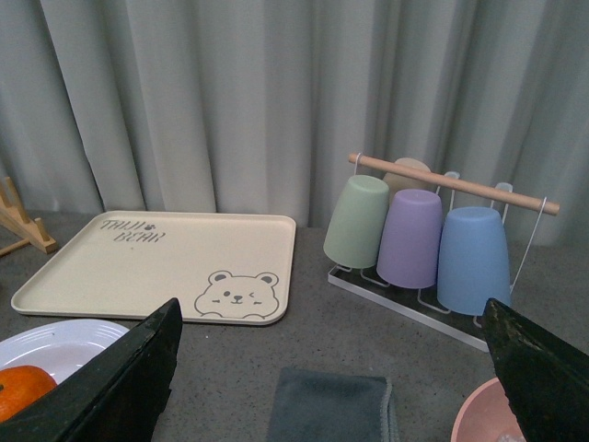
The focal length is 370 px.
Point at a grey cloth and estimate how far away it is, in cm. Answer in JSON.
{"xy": [319, 407], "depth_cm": 36.5}
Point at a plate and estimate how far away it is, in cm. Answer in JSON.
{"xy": [58, 347], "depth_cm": 41.6}
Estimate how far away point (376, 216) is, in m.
0.452
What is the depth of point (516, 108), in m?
0.559
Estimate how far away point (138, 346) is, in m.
0.078
